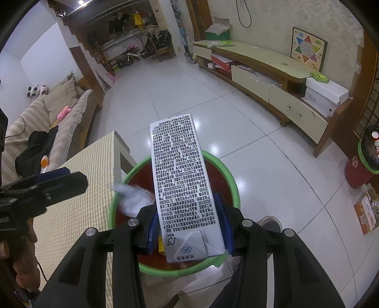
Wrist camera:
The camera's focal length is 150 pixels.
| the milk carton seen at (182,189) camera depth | 9 cm. |
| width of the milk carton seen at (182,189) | 4 cm. |
